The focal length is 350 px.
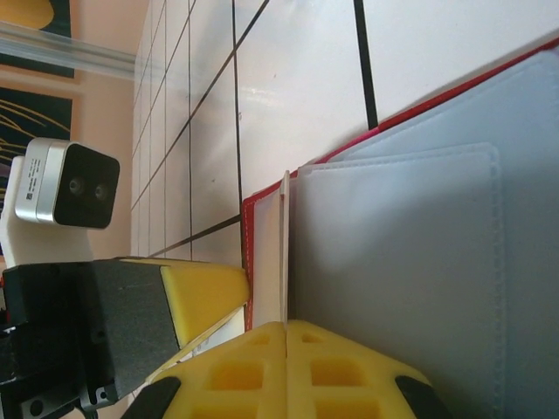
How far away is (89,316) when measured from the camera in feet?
0.501

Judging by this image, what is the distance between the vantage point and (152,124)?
46.1 cm

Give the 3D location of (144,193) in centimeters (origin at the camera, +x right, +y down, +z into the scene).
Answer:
(-19.4, -2.9, 49.5)

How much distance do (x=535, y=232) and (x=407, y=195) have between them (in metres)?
0.029

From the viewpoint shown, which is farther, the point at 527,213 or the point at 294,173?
the point at 294,173

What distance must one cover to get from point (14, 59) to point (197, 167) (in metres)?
0.632

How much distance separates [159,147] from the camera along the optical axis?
0.409 m

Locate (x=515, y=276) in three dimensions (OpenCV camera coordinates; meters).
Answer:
(0.044, 0.012, 0.064)

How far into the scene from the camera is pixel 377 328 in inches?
3.58

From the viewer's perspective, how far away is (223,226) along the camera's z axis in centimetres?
20.8

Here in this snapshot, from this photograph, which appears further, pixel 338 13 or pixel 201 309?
pixel 201 309

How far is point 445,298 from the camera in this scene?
7.5 centimetres

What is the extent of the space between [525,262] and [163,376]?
0.230ft

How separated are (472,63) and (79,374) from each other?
0.183 meters

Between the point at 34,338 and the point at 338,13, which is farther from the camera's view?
the point at 34,338

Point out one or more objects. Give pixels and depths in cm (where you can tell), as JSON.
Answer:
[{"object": "card holder", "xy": [410, 263], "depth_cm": 8.2}, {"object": "credit card", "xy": [284, 245]}]

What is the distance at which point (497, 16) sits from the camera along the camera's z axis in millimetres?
71

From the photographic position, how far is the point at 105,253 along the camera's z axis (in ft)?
2.089
